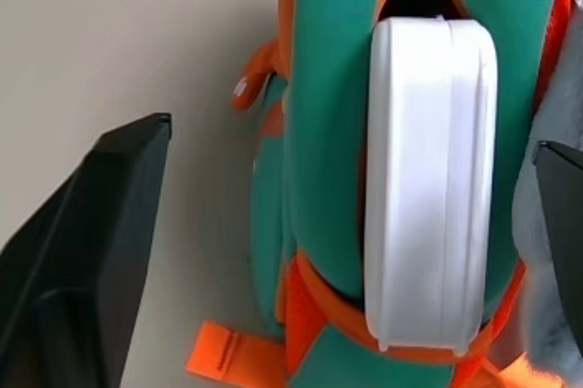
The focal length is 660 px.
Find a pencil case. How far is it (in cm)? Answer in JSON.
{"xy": [428, 179], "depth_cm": 15.7}
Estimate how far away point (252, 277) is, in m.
0.34
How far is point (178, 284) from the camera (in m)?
0.34
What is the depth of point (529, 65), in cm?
16.1
